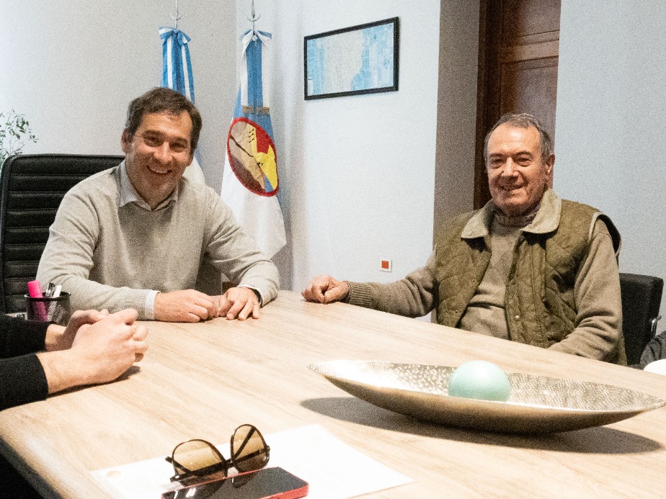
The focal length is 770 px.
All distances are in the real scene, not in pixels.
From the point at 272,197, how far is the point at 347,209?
0.57 meters

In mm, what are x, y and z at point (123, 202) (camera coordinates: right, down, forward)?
(-600, -135, 2213)

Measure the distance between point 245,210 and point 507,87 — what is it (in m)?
1.80

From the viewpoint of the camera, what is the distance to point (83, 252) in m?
2.12

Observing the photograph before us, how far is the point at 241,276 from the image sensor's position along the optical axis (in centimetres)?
232

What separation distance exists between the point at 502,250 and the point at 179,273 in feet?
3.09

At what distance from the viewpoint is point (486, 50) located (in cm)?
394

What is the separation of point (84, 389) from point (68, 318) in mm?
547

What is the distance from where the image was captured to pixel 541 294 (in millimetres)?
2111

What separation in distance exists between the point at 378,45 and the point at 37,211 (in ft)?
7.19

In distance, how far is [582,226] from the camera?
2120 millimetres

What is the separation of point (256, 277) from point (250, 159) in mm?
2762

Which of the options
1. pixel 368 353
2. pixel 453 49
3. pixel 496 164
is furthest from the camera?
pixel 453 49

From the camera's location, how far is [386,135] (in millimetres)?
4213

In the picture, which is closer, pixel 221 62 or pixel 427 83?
pixel 427 83

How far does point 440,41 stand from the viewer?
12.5 feet

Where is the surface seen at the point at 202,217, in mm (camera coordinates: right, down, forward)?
(-393, -98, 2322)

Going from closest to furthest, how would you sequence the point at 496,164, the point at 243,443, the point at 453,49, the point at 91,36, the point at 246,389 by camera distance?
the point at 243,443 → the point at 246,389 → the point at 496,164 → the point at 453,49 → the point at 91,36

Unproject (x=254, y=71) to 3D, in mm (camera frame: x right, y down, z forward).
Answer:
(-499, -1127, 4853)

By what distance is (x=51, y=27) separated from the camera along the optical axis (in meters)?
4.64

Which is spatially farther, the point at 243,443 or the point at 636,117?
the point at 636,117

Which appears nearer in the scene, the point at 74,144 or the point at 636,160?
the point at 636,160

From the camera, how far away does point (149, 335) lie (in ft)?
5.61
